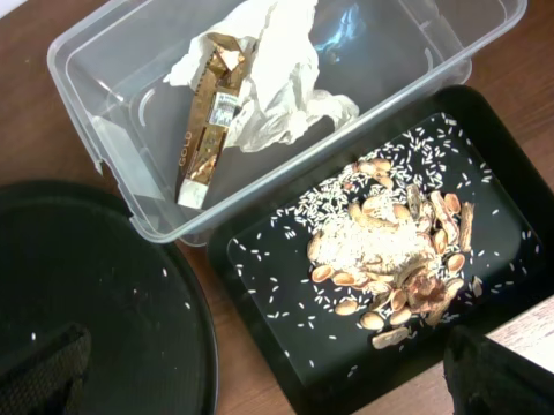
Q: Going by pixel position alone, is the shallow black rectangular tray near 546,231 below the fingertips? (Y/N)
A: N.
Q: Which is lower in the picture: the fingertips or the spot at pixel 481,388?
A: The spot at pixel 481,388.
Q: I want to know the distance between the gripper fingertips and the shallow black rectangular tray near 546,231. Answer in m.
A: 0.328 meters.
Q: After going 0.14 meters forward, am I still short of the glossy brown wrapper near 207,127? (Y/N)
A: Y.
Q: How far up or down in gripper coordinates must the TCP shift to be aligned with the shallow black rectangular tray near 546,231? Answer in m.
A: 0.080 meters down.
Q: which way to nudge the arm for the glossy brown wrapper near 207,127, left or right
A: Left.
